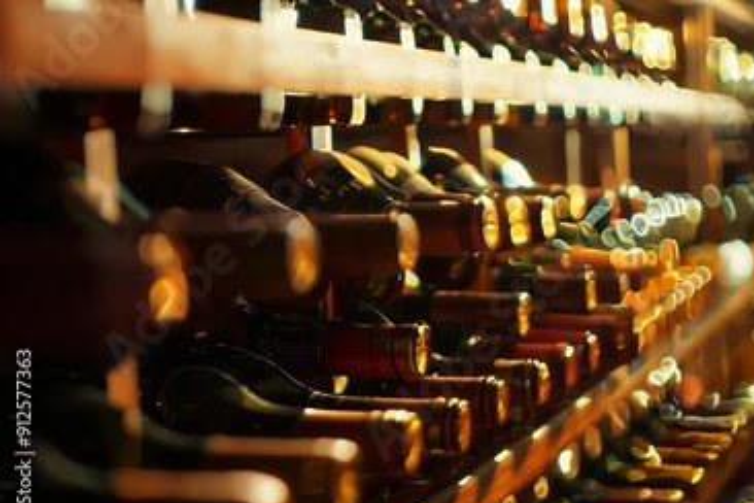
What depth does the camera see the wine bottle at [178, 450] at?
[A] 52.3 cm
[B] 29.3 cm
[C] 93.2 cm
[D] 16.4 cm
[C] 93.2 cm
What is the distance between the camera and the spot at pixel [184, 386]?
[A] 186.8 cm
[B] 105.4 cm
[B] 105.4 cm
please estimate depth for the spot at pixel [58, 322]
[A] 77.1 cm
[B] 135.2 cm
[A] 77.1 cm
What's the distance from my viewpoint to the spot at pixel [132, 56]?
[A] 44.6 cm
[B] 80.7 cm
[B] 80.7 cm
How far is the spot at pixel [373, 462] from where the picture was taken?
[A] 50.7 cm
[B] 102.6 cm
[B] 102.6 cm
